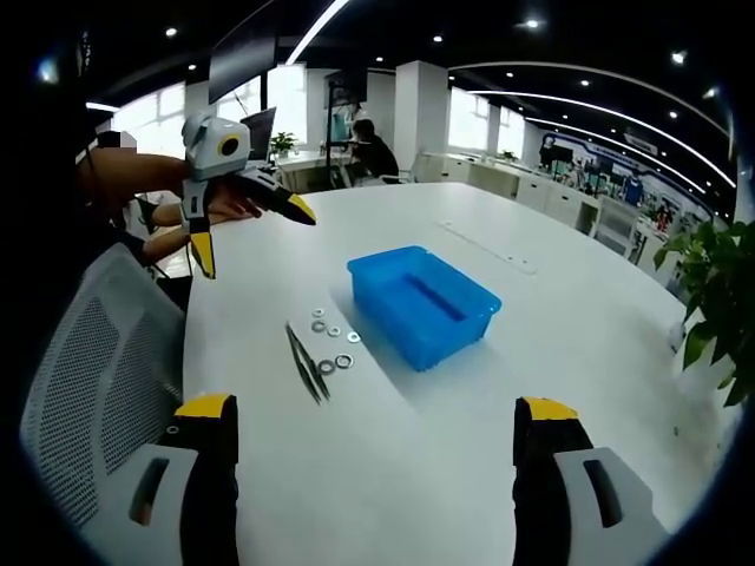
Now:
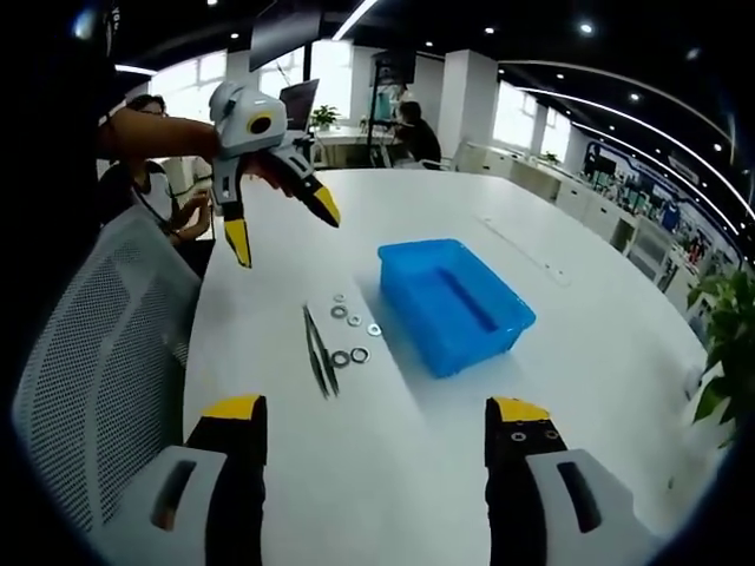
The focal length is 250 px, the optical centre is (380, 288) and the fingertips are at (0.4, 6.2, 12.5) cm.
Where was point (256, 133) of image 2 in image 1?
[226, 155]
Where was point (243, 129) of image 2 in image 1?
[215, 151]
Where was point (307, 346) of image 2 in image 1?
[294, 359]
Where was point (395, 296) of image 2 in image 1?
[369, 304]
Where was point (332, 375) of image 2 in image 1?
[321, 382]
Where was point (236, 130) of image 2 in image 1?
[208, 152]
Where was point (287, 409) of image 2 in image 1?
[283, 418]
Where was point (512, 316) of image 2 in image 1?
[480, 305]
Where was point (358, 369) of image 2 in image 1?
[344, 374]
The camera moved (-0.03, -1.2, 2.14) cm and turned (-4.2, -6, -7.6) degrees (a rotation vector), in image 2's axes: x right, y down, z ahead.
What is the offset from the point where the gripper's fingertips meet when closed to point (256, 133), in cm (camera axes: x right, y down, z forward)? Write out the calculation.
Same point in image 1: (226, 155)
Lens distortion: too large to triangulate
Depth ~ 19.6 cm
Right of the camera ~ -12.6 cm
Down from the camera ~ -15.8 cm
From the fingertips = (right, down, depth) - fingertips = (-12.6, -15.8, 19.6) - (0.4, 6.2, 12.5) = (-13.0, -22.0, 7.1) cm
If I closed now, would that point be between the fingertips? no
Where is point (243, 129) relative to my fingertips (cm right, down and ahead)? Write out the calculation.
Same point in image 1: (215, 151)
Lens distortion: too large to triangulate
Depth ~ 18.1 cm
Right of the camera ~ -13.4 cm
Down from the camera ~ -15.7 cm
From the fingertips = (right, down, depth) - fingertips = (-13.4, -15.7, 18.1) - (0.4, 6.2, 12.5) = (-13.8, -21.9, 5.6) cm
If I closed now, would that point be between the fingertips? no
